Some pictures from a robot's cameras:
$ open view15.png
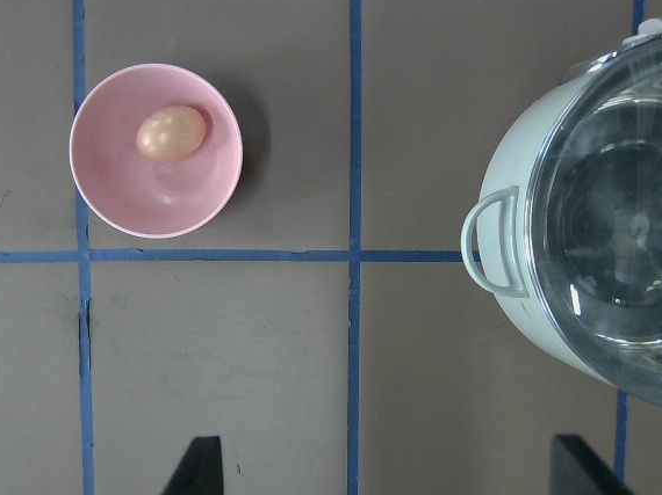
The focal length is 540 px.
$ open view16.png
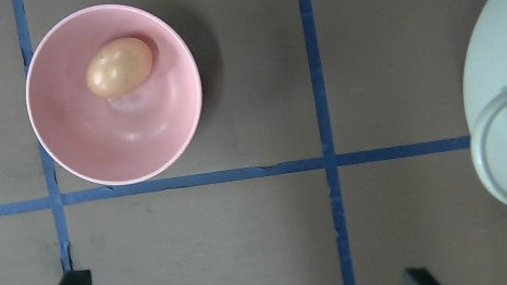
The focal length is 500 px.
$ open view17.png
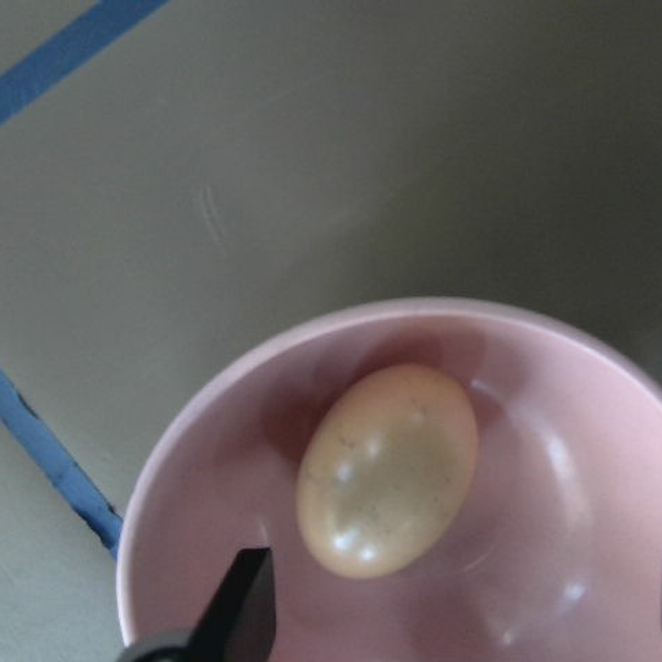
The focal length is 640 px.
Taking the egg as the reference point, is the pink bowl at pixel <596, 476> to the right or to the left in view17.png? right
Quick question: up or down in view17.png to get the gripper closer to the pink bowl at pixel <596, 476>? up
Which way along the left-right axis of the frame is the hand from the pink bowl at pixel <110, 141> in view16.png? right
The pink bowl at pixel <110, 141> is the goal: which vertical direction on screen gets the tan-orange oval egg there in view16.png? down
